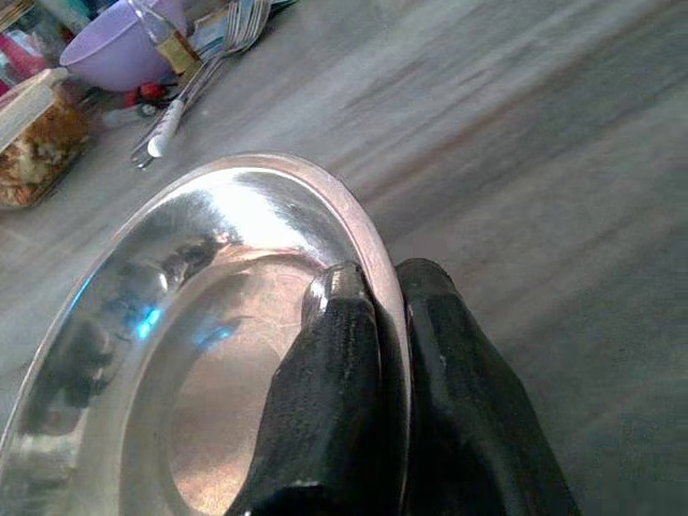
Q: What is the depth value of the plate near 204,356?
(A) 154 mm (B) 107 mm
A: A
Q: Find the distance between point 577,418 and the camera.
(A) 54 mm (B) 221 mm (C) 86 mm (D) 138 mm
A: C
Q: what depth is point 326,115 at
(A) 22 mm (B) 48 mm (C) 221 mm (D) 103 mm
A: C
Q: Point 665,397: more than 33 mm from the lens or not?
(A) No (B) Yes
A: B
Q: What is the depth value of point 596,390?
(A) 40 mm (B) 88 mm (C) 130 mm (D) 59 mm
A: B
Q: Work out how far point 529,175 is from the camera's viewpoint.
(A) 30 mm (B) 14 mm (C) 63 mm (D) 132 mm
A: D
